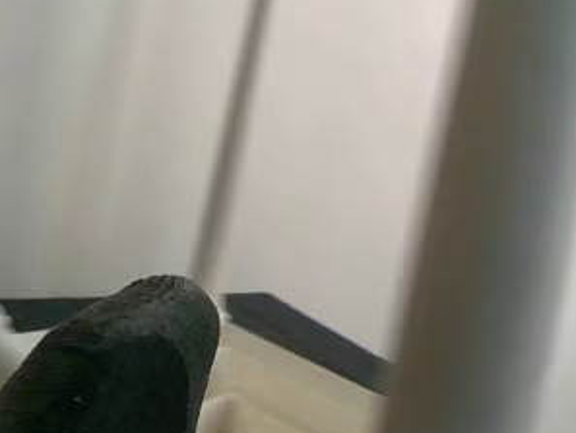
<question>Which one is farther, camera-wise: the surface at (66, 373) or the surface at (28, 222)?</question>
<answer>The surface at (28, 222)</answer>
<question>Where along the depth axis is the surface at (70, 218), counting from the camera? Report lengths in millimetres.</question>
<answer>891mm</answer>
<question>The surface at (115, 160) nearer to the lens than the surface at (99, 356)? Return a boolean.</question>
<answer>False</answer>
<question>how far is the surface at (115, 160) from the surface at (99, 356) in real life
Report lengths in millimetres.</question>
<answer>845mm</answer>
